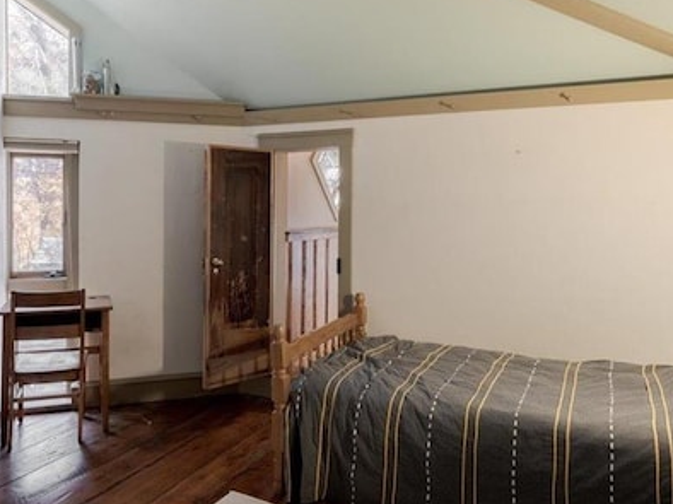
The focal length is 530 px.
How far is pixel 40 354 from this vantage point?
386cm

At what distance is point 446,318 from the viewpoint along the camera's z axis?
3586 mm

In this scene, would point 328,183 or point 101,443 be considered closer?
point 101,443

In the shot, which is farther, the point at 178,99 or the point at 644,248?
the point at 178,99

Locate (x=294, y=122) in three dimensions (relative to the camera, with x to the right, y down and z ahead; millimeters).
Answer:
(-337, -1022, 4041)

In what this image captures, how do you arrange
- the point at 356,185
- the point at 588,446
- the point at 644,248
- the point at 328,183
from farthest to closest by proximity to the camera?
1. the point at 328,183
2. the point at 356,185
3. the point at 644,248
4. the point at 588,446

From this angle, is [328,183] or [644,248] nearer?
[644,248]

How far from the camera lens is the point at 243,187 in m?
4.03

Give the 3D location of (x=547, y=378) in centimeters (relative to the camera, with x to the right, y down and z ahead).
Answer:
(104, 62, 281)

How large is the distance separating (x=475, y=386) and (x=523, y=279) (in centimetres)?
100

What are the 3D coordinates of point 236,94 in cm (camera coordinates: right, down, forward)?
(-81, -126, 408)

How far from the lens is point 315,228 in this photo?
5.01m

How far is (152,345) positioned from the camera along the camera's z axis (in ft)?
13.4

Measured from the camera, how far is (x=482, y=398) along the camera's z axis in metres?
2.46

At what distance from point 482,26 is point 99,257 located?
10.0ft

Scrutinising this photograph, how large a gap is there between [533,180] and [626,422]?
1.53 m

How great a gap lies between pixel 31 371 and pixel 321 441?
6.93 ft

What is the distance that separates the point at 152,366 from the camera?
408cm

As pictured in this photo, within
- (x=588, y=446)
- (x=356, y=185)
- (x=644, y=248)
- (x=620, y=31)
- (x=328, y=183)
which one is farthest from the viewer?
(x=328, y=183)

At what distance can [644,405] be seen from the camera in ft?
7.88

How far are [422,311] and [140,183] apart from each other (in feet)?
7.55

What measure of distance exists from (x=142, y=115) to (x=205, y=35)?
83 centimetres

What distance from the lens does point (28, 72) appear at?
3858 mm
